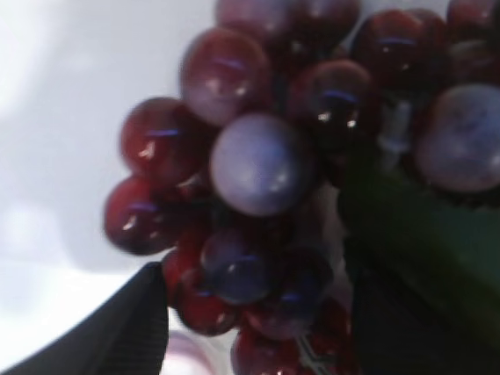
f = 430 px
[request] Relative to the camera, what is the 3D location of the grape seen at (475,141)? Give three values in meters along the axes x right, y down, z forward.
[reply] (0.034, -0.006, 0.069)
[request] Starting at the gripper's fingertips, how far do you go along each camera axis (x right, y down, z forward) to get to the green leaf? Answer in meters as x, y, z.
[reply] (0.039, -0.011, -0.043)
